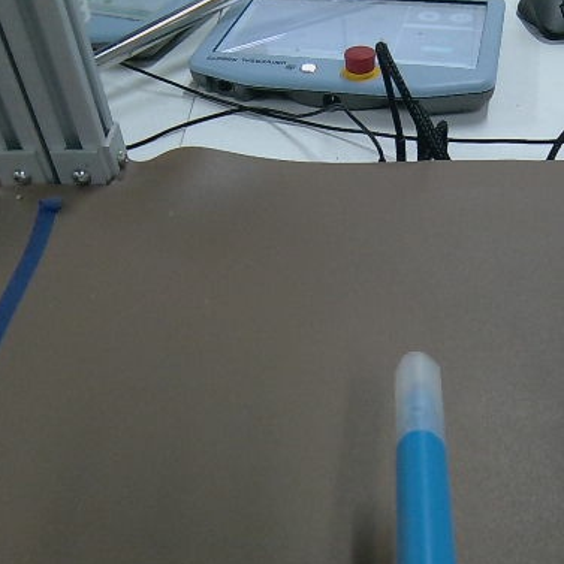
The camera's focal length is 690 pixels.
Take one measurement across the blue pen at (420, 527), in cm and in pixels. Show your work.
True size ≈ 1.4 cm
Edge pixels: (398, 527), (452, 527)
Apparent size = 452 − 398 = 54 px
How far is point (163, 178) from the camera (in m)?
0.404
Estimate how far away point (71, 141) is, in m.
0.377
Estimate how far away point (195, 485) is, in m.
0.267
